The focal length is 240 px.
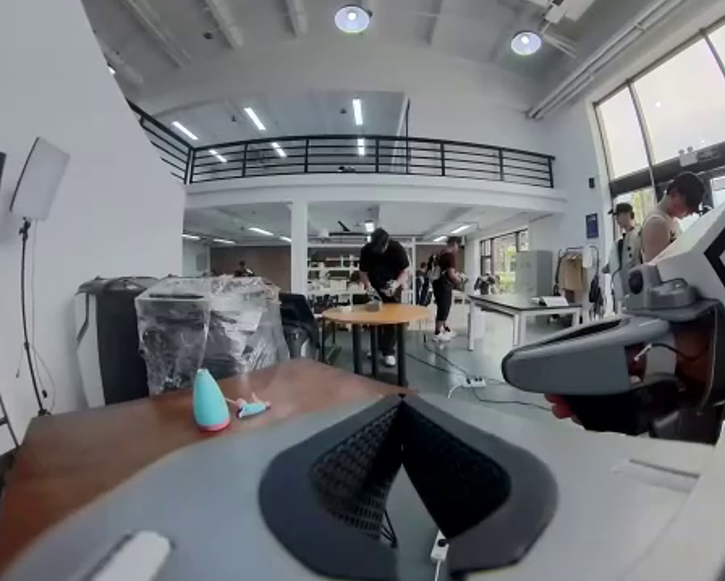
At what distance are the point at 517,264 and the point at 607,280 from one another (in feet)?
7.35

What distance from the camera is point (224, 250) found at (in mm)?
6322

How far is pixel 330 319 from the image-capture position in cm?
192.5

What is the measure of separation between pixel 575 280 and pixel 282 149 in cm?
596.1

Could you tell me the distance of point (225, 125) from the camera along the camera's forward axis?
467.4 centimetres

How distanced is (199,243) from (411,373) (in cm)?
639.4

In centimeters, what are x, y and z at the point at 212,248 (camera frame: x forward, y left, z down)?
(635.2, 416.7, -110.5)

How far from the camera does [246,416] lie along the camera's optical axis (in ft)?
1.92

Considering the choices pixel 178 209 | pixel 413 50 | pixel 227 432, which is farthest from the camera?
pixel 413 50

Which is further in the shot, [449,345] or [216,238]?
[216,238]

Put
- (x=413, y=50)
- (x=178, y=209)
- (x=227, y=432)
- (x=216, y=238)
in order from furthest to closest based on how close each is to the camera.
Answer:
(x=216, y=238), (x=413, y=50), (x=178, y=209), (x=227, y=432)

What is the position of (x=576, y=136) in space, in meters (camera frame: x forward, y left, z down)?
(3.006, -3.931, -2.887)

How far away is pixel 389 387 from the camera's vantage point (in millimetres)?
743

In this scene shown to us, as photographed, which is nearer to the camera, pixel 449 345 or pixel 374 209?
pixel 449 345

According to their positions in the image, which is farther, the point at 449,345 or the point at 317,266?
the point at 317,266

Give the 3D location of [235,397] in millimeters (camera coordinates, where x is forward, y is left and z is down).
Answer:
(678, 381, 316)

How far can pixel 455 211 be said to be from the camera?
4461 mm

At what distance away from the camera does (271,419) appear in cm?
57.7

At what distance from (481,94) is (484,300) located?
14.517 ft

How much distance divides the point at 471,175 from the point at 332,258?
3056mm

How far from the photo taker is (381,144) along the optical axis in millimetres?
4093

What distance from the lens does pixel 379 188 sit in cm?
395.0

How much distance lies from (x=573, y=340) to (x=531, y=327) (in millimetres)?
4380
